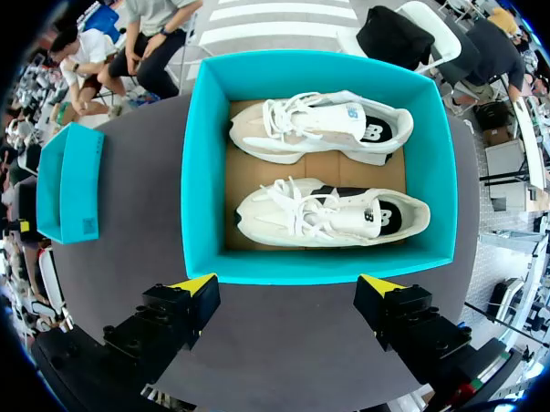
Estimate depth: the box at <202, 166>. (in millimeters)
Roughly 245 millimeters from the viewpoint.
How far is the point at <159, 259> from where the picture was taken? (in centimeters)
Somewhere near 35.4 centimeters.
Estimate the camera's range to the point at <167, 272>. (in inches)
13.9 inches, roughly.
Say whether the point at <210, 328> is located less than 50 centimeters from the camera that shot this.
yep
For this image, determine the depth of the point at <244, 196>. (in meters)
0.336 meters or so.
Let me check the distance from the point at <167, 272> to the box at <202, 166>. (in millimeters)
It comes to 264 millimeters.
